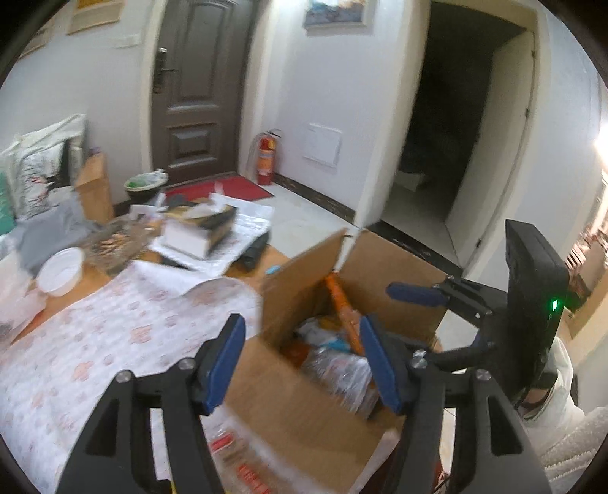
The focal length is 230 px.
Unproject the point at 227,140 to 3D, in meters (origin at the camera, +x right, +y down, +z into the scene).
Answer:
(-0.718, -1.099, 1.921)

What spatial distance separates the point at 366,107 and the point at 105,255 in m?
1.538

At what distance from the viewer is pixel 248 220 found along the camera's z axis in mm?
550

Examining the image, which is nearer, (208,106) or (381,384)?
(381,384)

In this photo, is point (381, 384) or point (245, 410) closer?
point (381, 384)

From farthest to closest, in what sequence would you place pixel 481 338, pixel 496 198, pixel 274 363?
1. pixel 496 198
2. pixel 274 363
3. pixel 481 338

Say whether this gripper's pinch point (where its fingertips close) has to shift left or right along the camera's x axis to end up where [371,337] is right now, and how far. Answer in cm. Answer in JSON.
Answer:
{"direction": "right", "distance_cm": 3.2}

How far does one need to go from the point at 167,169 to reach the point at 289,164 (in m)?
1.077

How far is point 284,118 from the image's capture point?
5.644 ft

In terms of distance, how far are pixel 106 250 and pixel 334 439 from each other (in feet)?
1.771

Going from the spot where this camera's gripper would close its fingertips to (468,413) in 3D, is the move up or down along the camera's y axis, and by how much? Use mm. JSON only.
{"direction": "down", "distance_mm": 19}

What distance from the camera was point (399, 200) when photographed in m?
2.304

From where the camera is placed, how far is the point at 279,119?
176.4cm

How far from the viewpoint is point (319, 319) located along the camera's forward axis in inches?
11.66

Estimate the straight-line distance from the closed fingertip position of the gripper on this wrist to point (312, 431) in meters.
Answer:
0.099

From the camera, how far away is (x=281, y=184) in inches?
80.78

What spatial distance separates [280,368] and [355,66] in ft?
5.541

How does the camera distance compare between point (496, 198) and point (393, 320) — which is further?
point (496, 198)

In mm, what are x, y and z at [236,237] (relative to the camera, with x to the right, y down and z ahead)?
(-141, -42, 477)

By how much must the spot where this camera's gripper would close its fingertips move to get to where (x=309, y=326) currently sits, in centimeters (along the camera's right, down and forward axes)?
(0.7, 5.2, 15.5)

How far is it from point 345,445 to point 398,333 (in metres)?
0.165

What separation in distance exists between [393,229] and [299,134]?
1.068 meters

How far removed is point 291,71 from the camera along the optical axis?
1456 mm

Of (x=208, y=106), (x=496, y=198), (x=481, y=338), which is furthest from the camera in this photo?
(x=208, y=106)

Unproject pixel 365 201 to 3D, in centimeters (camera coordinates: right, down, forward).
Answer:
(43.0, -38.2, 154.3)

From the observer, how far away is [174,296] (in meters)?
0.360

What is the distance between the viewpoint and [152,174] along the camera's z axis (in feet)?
3.720
